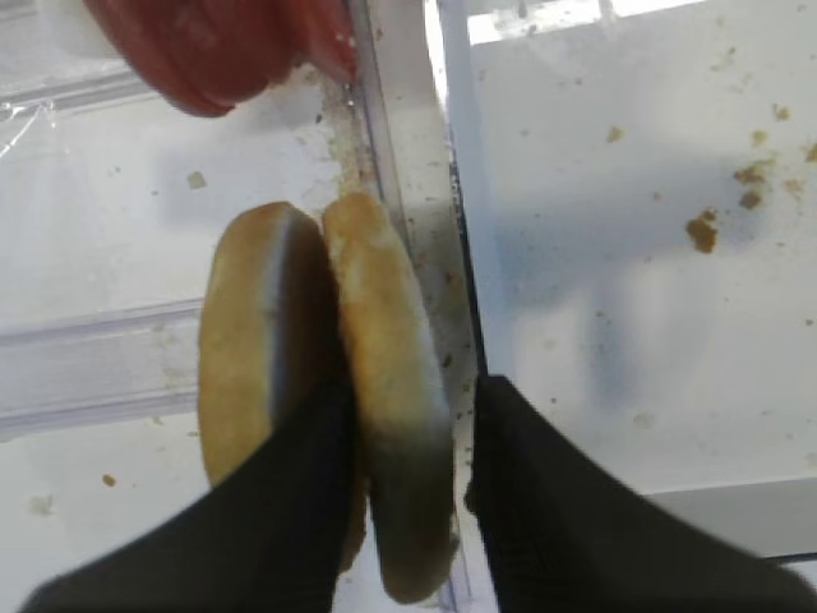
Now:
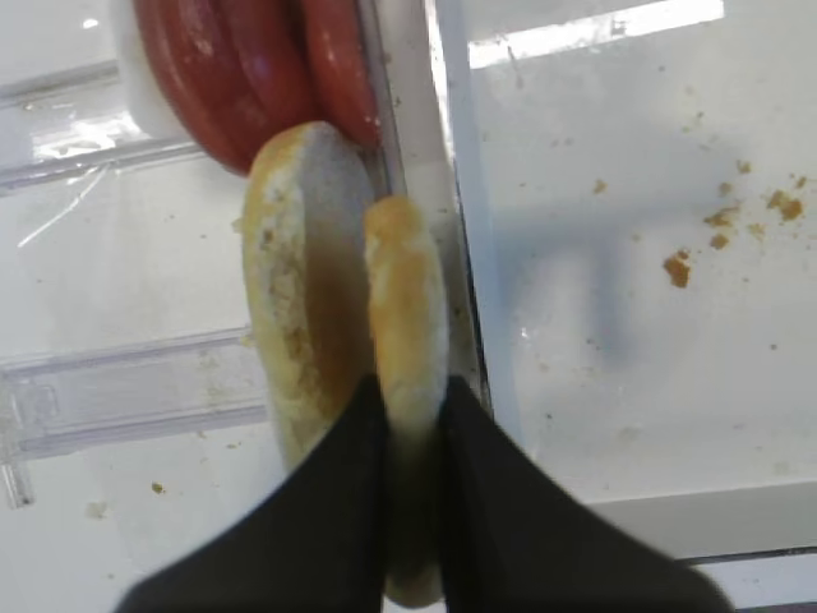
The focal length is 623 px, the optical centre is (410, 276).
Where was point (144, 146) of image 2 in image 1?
[80, 84]
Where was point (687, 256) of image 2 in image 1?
[714, 216]
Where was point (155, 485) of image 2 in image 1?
[106, 478]
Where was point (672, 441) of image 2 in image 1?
[690, 427]
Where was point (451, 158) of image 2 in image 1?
[442, 101]
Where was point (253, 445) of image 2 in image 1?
hidden
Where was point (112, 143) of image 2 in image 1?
[43, 82]
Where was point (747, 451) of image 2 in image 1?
[774, 438]
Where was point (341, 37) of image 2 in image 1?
out of view
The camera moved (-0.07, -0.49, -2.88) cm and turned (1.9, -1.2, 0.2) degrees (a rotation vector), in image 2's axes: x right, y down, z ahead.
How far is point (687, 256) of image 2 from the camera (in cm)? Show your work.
In image 1: (714, 216)
Lens distortion: small
With the camera's turn undone = (714, 216) rotated by (-1.9, 1.2, -0.2) degrees = (729, 235)
Parallax in x = 729 - 687 = 42 px
Pixels from centre = 729 - 410 = 319 px
Depth = (focal length * move right - pixels from centre * move ahead) / parallax = (623 * (-0.07) - 319 * (-2.88)) / 42 = (-43.61 - (-918.72)) / 42 = 875.11 / 42 = 20.8 cm
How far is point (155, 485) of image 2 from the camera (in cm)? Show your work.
In image 1: (106, 478)
Lens distortion: small
With the camera's turn undone = (106, 478) rotated by (-1.9, 1.2, -0.2) degrees = (119, 500)
Parallax in x = 119 - 155 = -36 px
Pixels from centre = 119 - 410 = -291 px
Depth = (focal length * move right - pixels from centre * move ahead) / parallax = (623 * (-0.07) - (-291) * (-2.88)) / (-36) = (-43.61 - 838.08) / (-36) = -881.69 / (-36) = 24.5 cm
